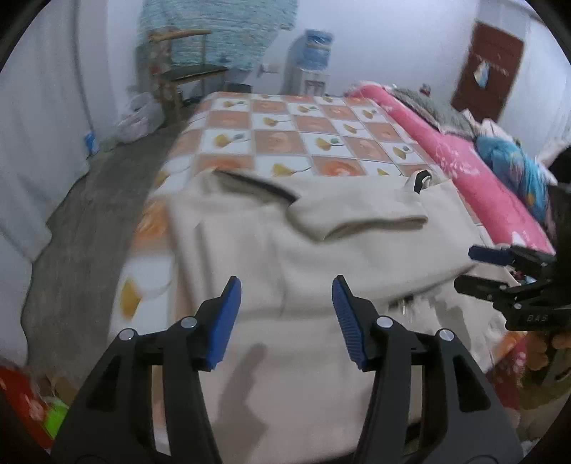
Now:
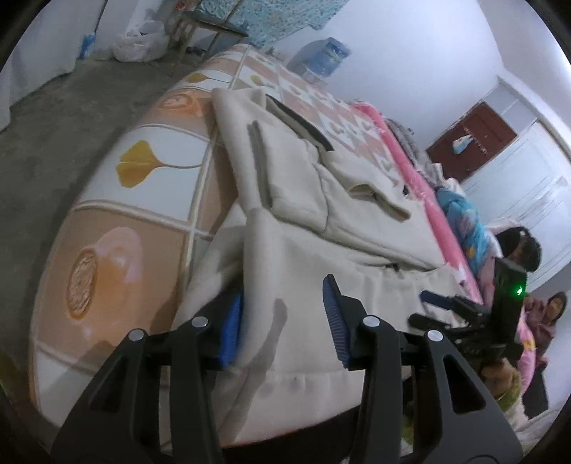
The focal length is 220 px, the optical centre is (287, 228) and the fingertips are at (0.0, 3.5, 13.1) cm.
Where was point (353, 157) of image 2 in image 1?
[329, 190]
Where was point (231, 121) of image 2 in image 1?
[179, 234]
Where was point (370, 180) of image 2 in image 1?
[351, 213]
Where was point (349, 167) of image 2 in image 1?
[321, 210]
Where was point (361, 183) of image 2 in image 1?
[337, 225]
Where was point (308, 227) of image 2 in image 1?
[263, 315]
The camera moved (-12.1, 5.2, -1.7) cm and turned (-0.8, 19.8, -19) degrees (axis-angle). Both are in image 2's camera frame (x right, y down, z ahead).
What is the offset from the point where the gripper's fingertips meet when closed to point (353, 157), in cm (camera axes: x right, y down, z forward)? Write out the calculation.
In image 1: (329, 190)
Lens distortion: small
With the camera's turn undone = (329, 190) rotated by (0.8, -19.8, 19) degrees = (264, 191)
Shift in x = 264 - 353 = -89 px
Pixels from centre = 264 - 287 = -23 px
Depth = (focal length × move right - pixels from centre × move ahead) / shift = (220 × (-12.1) - (-23) × (-1.7)) / (-89) = (-2662 - 39.1) / (-89) = -2701.1 / (-89) = 30.3 cm
Right of the camera ≈ 9.8 cm
Down from the camera ≈ -10.5 cm
From the fingertips = (right, down, depth) - fingertips = (9.8, -10.5, 30.3) - (0.0, 3.5, 13.1) = (9.8, -14.0, 17.2) cm
Is that point where the fingertips would close? no
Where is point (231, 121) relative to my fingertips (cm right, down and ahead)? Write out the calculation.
In image 1: (179, 234)
Lens distortion: large, but it mostly cancels out here
With the camera's turn undone = (179, 234) rotated by (0.8, -19.8, 19) degrees = (67, 171)
Shift in x = 67 - 231 = -164 px
Pixels from centre = 67 - 287 = -220 px
Depth = (focal length × move right - pixels from centre × move ahead) / shift = (220 × (-12.1) - (-220) × (-1.7)) / (-164) = (-2662 - 374) / (-164) = -3036 / (-164) = 18.5 cm
Right of the camera ≈ -5.3 cm
Down from the camera ≈ -10.0 cm
From the fingertips = (right, down, depth) - fingertips = (-5.3, -10.0, 18.5) - (0.0, 3.5, 13.1) = (-5.3, -13.5, 5.4) cm
Is that point where the fingertips would close? no
